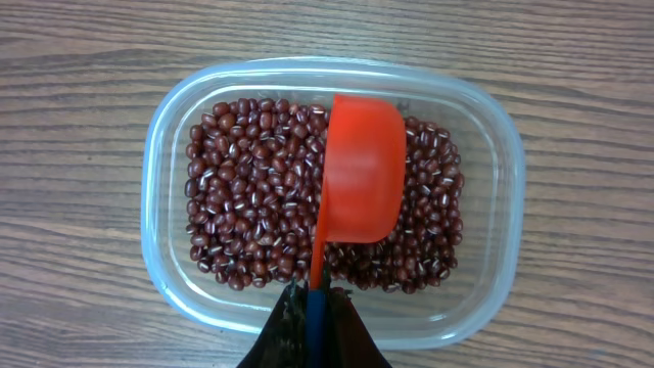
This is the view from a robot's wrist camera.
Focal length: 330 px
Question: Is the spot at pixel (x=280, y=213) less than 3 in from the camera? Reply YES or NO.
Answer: NO

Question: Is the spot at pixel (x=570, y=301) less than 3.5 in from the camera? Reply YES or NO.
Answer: NO

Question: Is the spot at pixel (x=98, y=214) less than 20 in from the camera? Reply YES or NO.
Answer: YES

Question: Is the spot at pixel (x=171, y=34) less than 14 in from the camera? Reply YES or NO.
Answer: YES

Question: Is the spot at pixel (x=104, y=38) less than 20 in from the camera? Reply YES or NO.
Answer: YES

